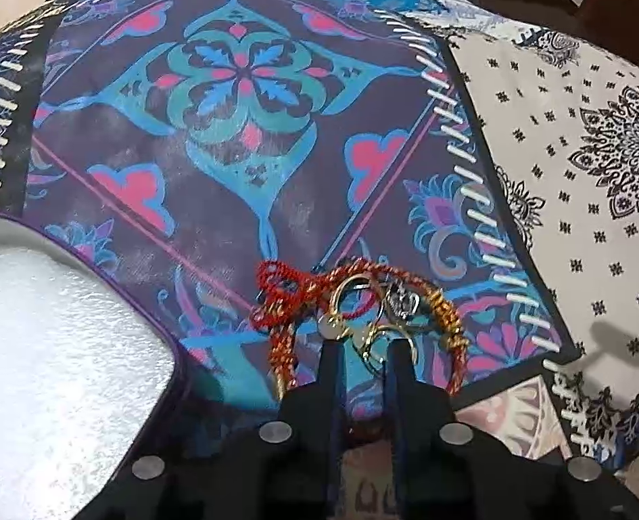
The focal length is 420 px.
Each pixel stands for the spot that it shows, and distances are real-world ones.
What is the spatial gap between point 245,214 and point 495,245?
10.2cm

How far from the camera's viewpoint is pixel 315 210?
0.486ft

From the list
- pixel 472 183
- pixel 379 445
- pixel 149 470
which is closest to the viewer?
pixel 149 470

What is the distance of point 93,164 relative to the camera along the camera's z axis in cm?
13.8

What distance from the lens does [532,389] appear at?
0.407ft

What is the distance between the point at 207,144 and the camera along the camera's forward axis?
5.77 inches

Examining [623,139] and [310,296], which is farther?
[623,139]

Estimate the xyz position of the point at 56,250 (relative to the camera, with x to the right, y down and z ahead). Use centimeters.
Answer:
(-7.7, -0.2, 10.3)

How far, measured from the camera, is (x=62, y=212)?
0.429ft

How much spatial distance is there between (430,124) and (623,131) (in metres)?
0.123

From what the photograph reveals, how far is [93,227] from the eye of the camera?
0.432 feet

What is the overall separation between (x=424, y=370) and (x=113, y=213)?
0.119 m

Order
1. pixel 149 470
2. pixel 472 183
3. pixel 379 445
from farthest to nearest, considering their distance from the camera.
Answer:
1. pixel 472 183
2. pixel 379 445
3. pixel 149 470

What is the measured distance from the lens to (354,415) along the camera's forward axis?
120mm

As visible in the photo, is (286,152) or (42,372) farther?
(286,152)

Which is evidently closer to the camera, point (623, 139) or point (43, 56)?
point (43, 56)

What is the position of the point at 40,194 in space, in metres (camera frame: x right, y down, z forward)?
(-0.107, -0.023, 0.131)

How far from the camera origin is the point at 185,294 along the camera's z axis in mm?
130

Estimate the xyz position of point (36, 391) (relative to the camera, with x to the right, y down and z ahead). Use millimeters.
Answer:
(-72, 33, 83)

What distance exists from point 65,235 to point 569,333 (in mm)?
196

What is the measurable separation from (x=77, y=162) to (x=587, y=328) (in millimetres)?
214

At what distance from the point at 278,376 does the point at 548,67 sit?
24.2 centimetres

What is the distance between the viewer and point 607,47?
1399 millimetres
